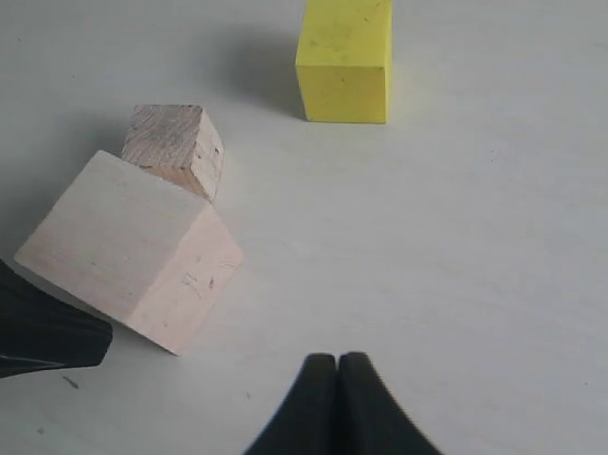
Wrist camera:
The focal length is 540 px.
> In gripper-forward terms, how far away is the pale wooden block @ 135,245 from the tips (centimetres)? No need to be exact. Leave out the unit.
18
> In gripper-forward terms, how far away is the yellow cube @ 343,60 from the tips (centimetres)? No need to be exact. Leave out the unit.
28
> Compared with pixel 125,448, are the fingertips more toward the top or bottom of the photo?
top
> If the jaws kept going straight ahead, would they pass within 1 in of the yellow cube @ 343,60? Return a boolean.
false
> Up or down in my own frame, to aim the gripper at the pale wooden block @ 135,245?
down
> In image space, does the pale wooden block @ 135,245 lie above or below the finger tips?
above
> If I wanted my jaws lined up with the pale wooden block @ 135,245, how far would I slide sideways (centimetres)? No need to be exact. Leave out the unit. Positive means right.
-10
